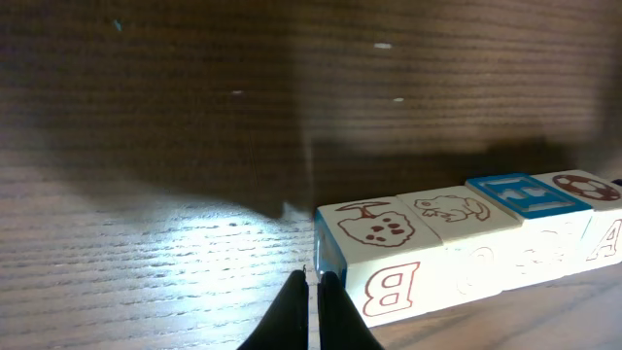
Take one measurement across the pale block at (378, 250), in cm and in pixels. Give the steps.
Actual size ≈ 3.9 cm
Edge pixels: (371, 200), (389, 321)
Apparent size = √((389 - 371)² + (321 - 200)²) = 122 px
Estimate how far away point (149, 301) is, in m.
0.107
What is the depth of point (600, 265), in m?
0.123
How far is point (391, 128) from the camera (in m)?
0.105
